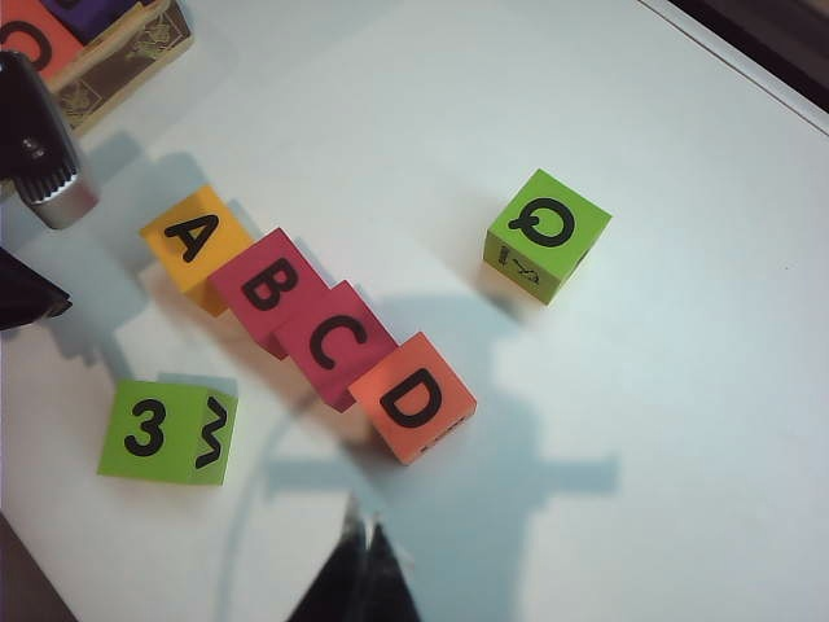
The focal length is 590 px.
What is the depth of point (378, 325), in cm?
32.6
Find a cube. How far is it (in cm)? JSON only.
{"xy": [548, 227], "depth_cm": 33.8}
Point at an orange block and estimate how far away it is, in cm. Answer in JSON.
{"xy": [412, 395], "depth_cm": 31.5}
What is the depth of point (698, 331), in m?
0.368
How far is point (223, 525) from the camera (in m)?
0.348
